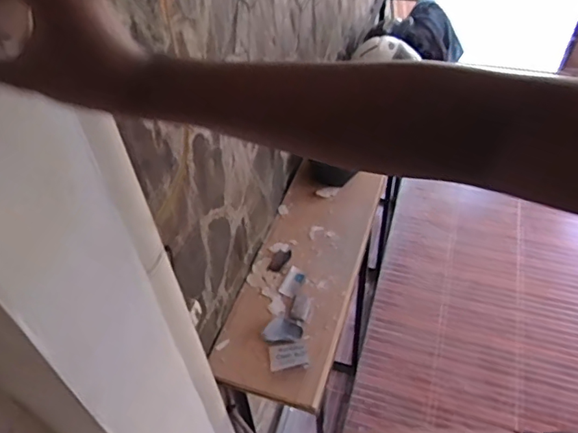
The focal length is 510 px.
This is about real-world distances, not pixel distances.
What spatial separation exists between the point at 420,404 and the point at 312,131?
2.38 metres

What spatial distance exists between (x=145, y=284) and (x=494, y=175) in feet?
1.55

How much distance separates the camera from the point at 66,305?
19.60 inches

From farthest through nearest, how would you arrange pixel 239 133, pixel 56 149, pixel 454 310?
pixel 454 310 → pixel 56 149 → pixel 239 133

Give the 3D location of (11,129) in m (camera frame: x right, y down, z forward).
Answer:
(-0.215, -0.067, 0.387)

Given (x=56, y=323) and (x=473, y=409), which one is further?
(x=473, y=409)

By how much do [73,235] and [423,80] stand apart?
35.2 centimetres

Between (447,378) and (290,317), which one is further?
(447,378)

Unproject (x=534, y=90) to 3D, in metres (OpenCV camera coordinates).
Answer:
(0.149, -0.077, 0.309)

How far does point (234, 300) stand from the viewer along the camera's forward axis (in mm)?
1417

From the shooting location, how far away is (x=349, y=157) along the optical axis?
1.200ft

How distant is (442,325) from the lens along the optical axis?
2725mm

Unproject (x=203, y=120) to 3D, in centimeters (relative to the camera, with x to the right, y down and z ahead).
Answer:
(-6.0, -6.7, 35.3)

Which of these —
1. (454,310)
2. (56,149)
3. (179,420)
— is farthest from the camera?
(454,310)

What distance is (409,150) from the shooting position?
353mm

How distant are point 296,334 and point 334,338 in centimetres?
10.2

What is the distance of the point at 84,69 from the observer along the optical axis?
0.32 meters

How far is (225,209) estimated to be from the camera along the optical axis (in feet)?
4.01

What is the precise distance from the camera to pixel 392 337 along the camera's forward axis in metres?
2.68

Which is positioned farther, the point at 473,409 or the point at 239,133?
the point at 473,409

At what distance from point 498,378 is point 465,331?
0.900 feet

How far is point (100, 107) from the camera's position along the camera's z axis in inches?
13.28

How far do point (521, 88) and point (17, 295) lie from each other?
0.42m
